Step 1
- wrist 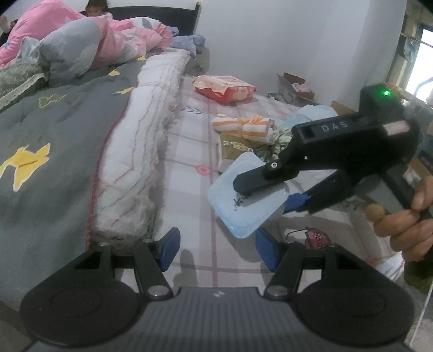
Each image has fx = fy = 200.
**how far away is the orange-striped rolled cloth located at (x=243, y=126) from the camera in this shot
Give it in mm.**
313 millimeters.

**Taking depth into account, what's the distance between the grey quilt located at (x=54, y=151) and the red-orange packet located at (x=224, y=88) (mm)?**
439 millimeters.

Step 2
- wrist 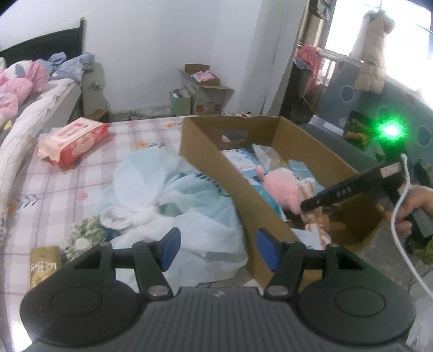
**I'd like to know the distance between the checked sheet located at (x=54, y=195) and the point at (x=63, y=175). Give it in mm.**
65 millimeters.

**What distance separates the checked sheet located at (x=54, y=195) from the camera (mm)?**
302 millimeters.

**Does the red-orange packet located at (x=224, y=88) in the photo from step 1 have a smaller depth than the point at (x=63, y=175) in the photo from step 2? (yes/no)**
No.

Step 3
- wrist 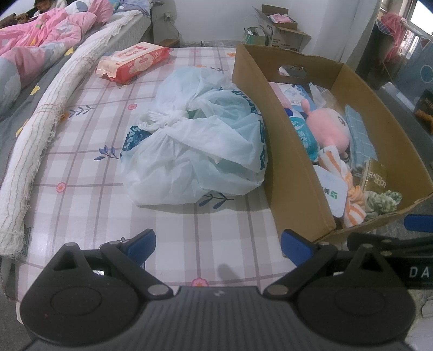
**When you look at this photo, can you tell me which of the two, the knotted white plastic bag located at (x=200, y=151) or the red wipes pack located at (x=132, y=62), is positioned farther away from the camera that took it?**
The red wipes pack.

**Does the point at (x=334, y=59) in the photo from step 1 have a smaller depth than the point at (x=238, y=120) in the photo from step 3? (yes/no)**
No.

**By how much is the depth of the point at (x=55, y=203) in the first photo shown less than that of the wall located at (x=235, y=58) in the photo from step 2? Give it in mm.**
1398 millimeters.

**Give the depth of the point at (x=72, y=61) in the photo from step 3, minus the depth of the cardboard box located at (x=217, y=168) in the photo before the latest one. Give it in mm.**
93 millimeters.

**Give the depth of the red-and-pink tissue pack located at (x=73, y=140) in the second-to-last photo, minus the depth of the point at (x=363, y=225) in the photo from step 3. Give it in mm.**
214 millimeters.

